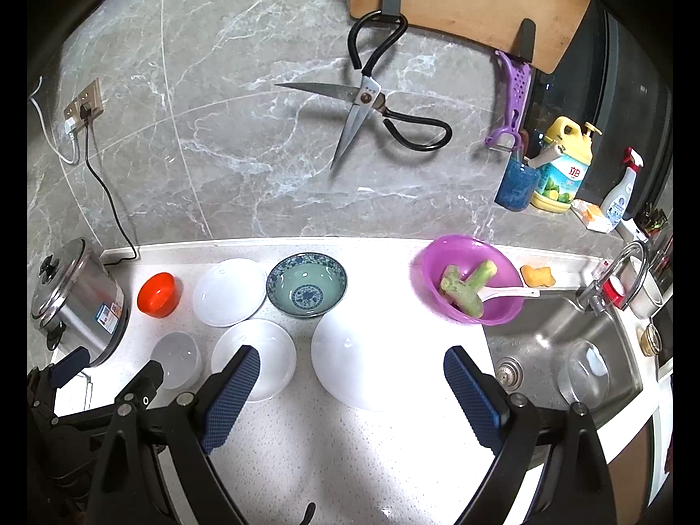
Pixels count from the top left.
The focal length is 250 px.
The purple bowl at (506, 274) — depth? Approximately 17 inches.
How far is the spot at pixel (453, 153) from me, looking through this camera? Approximately 13 inches.
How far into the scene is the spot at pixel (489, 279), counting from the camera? Approximately 17 inches.
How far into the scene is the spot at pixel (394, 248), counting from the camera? Approximately 19 inches.
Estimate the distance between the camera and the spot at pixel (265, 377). Approximately 14 inches.
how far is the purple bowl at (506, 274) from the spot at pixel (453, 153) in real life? Approximately 10 inches.
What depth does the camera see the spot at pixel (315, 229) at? Approximately 18 inches.
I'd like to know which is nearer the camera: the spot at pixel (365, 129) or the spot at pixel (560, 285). The spot at pixel (365, 129).
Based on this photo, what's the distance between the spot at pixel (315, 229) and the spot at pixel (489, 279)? Approximately 14 inches.
